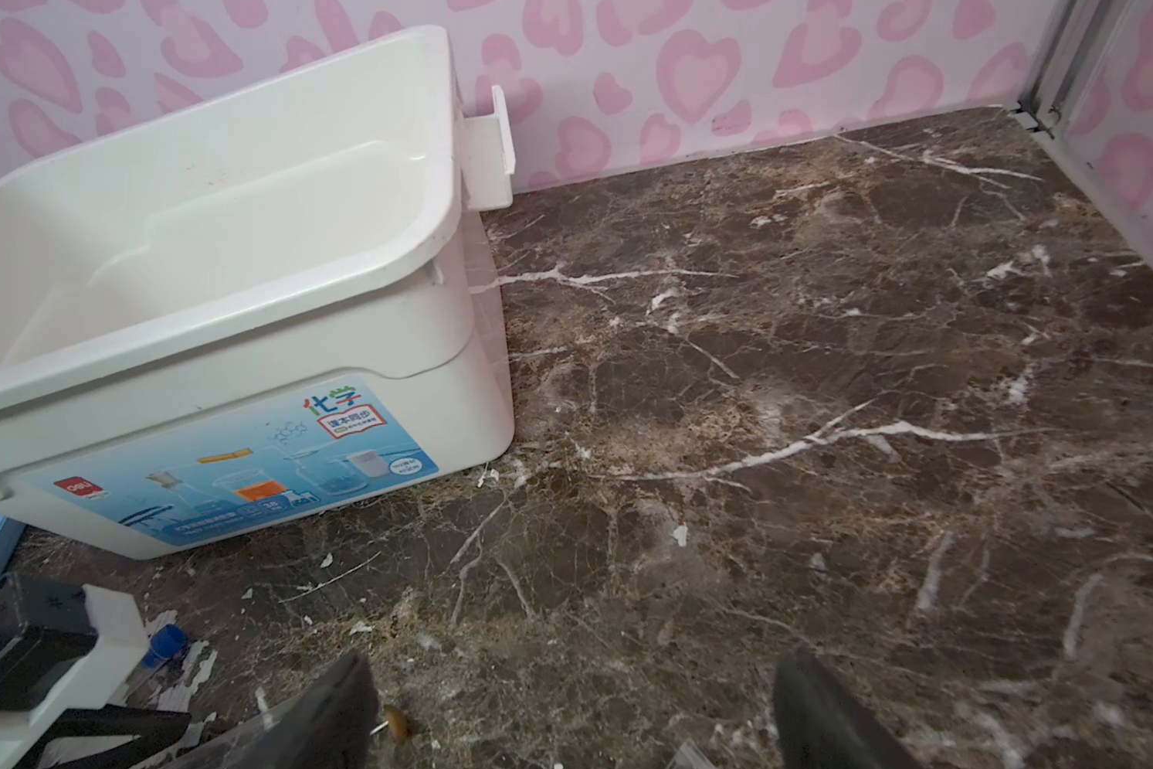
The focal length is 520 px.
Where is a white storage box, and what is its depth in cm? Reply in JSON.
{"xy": [190, 342], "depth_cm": 19.4}
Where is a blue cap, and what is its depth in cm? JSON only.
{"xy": [169, 639], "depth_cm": 30.3}
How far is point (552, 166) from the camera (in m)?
0.54
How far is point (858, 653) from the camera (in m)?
0.23
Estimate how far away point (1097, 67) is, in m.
0.42
